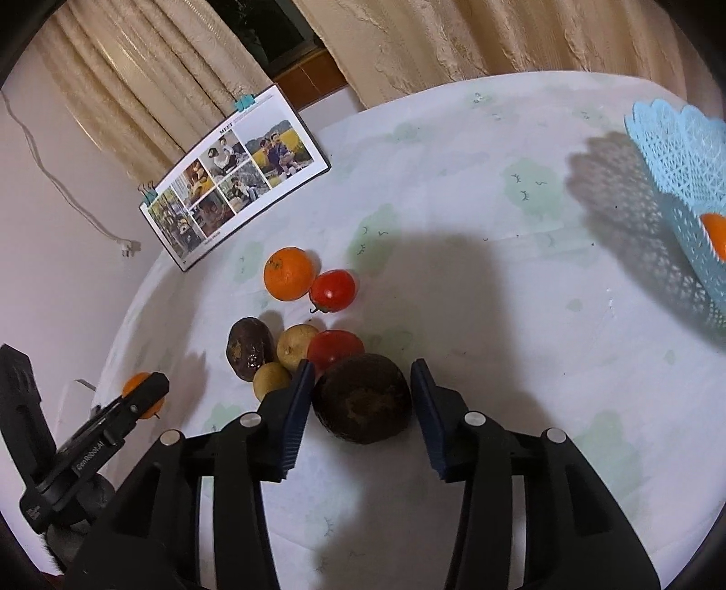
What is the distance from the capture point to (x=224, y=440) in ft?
0.215

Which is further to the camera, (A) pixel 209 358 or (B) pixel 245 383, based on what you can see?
(A) pixel 209 358

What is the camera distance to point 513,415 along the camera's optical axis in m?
0.094

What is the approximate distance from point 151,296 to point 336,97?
2.056 feet

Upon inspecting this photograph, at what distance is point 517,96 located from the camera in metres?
0.238

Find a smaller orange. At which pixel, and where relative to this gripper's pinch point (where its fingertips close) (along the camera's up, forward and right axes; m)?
[289, 273], offset (0.053, 0.056, -0.049)

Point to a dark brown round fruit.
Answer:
(363, 398)

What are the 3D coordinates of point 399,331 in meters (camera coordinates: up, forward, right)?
(-0.018, 0.146, 0.021)

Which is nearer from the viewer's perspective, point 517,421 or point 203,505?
point 517,421

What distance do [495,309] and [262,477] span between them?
0.121 meters

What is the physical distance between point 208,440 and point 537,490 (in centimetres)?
9.8

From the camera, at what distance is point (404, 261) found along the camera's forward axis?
0.174 metres

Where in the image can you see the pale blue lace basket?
[671, 167]

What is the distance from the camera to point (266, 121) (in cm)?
29.3

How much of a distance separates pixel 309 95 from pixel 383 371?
723 mm

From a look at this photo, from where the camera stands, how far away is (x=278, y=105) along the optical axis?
0.283m

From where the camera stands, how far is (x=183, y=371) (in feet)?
0.755

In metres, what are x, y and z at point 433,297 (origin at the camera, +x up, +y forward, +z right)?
(0.000, 0.148, 0.040)

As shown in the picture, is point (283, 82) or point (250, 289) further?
point (283, 82)

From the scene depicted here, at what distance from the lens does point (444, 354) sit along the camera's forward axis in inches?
4.96
